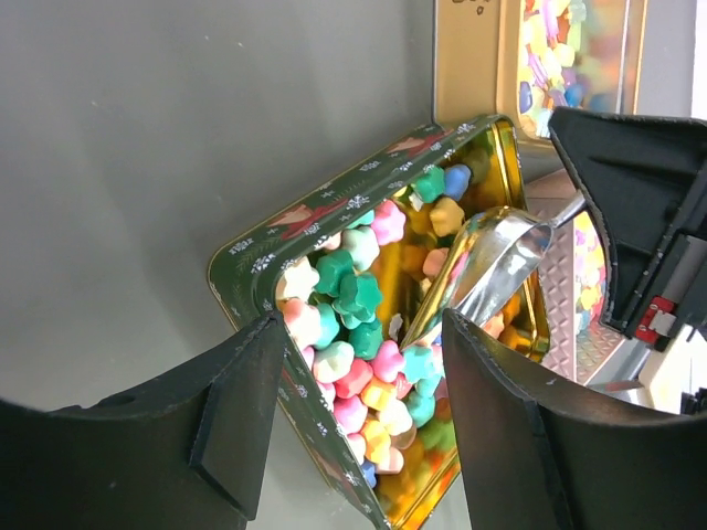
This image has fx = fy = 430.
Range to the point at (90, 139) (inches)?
6.0 inches
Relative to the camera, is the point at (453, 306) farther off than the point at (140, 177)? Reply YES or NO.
YES
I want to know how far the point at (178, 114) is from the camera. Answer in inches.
6.7 inches
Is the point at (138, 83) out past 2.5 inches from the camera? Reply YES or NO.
YES
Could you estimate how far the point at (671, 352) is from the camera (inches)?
7.1 inches
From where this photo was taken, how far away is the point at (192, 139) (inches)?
6.9 inches
